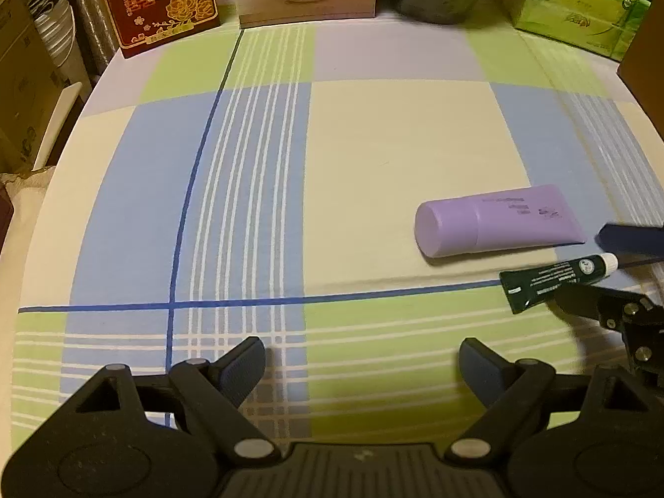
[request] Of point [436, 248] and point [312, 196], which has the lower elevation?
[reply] Point [312, 196] is lower.
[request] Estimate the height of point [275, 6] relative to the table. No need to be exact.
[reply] Its height is 2 cm.
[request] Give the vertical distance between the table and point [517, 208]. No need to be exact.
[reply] It's 2 cm up.
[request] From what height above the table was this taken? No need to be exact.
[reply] It's 17 cm up.
